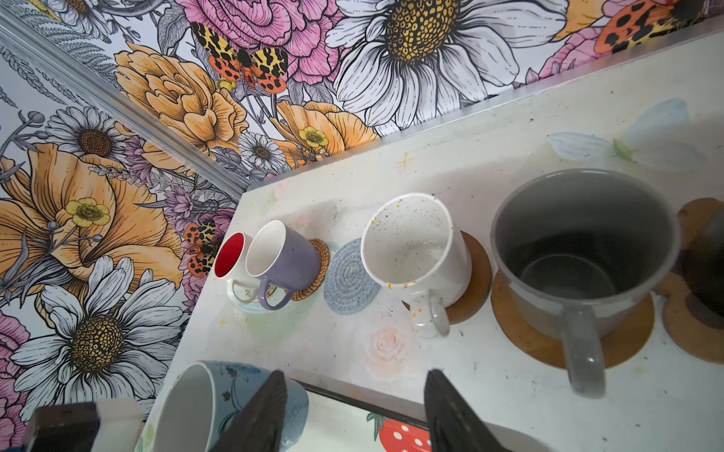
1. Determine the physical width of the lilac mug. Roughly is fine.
about 9 centimetres
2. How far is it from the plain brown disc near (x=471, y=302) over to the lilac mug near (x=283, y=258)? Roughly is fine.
about 24 centimetres
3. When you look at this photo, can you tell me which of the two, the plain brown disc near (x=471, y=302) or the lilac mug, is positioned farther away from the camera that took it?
the lilac mug
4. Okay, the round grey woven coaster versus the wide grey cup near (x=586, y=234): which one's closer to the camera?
the wide grey cup
